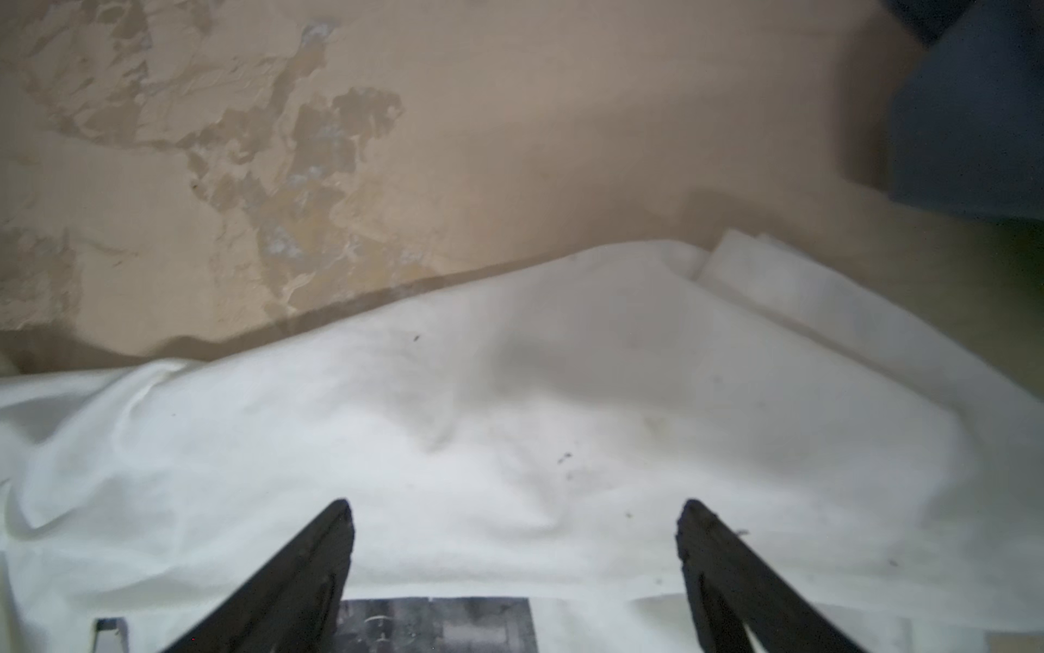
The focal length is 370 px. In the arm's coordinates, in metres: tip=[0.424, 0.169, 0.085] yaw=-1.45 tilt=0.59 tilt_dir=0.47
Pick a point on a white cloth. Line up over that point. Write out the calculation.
White cloth: pixel (516, 413)
Where the gripper would land: (542, 468)
Error right in the image ≈ -0.010 m
Error up in the image ≈ 0.020 m
Image right, in the arm's axes = (cos(yaw), sin(yaw)) = (cos(-1.45), sin(-1.45)) = (0.121, -0.993)
Image up, in the arm's axes = (-sin(yaw), cos(yaw)) = (0.993, 0.121)
Move = error right · image right + error up · image up = -0.010 · (0.121, -0.993) + 0.020 · (0.993, 0.121) = (0.019, 0.012) m
Target = tip + move = (0.424, 0.169) + (0.019, 0.012) = (0.443, 0.181) m
Length of the move = √(0.019² + 0.012²) = 0.022 m
Lined up already (within 0.02 m)? 0.022 ≥ 0.02, so no
